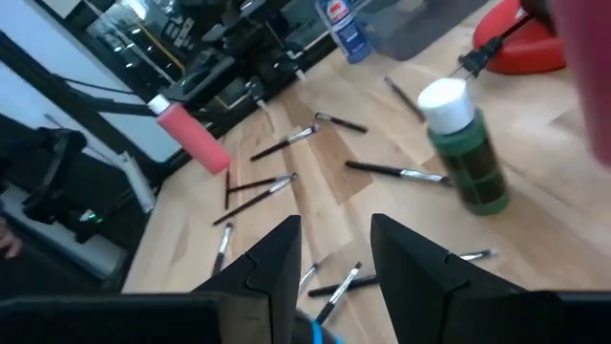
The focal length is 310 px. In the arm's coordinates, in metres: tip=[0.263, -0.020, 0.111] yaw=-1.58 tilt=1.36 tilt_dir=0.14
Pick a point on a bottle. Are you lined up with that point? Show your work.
Bottle: pixel (456, 132)
Spot straight below the gripper: below the picture
Gap right in the picture ~ 0.057 m
Gap up in the picture ~ 0.085 m
Picture right, in the arm's axes = (cos(yaw), sin(yaw)) = (cos(-1.58), sin(-1.58)) = (-0.009, -1.000)
Picture up, in the arm's axes = (-sin(yaw), cos(yaw)) = (1.000, -0.009)
Move = gap right * picture right + gap up * picture up = 0.057 * (-0.009, -1.000) + 0.085 * (1.000, -0.009) = (0.084, -0.058) m
Goal = tip + move = (0.263, -0.020) + (0.084, -0.058) = (0.347, -0.078) m
Length of the move = sqrt(0.084**2 + (-0.058)**2) = 0.102 m
Lined up (within 0.02 m)? 0.102 >= 0.02, so no
